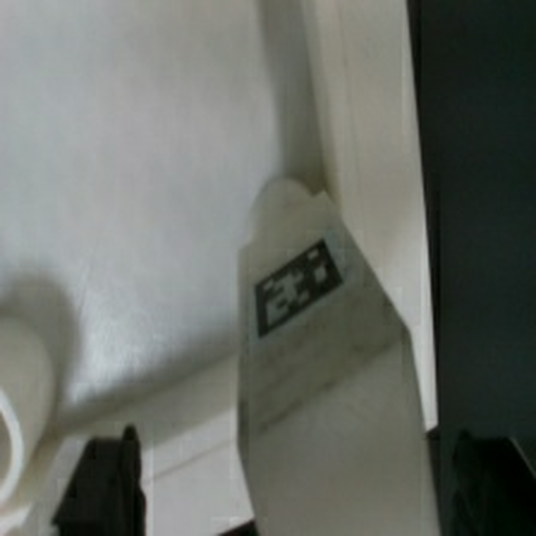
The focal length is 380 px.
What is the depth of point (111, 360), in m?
0.153
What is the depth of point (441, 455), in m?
0.178
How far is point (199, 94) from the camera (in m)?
0.138
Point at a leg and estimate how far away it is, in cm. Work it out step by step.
Location: (324, 360)
Edges: (241, 374), (409, 350)
Size in the image = √((409 - 241)² + (374 - 350)²) = 170 px
Actual size ≈ 3.3 cm
Depth = focal length × actual size / size in the image = 380 × 3.3 / 170 = 7.4 cm
